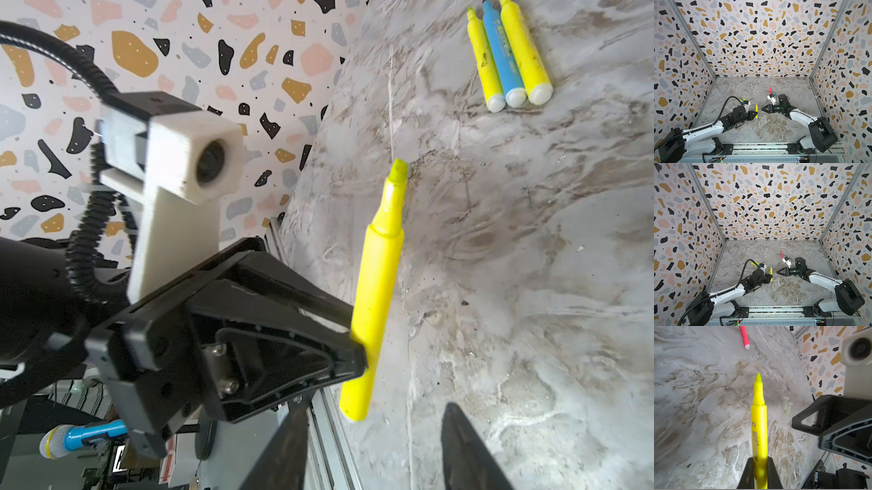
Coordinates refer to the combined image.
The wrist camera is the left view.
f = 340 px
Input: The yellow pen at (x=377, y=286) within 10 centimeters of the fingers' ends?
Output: Yes.
